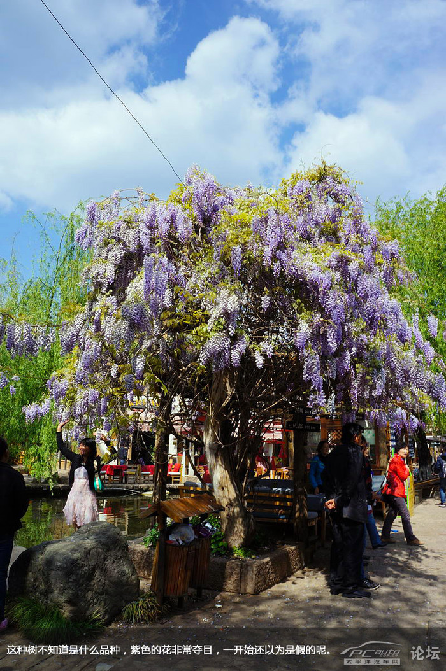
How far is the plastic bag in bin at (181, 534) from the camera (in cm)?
576.6
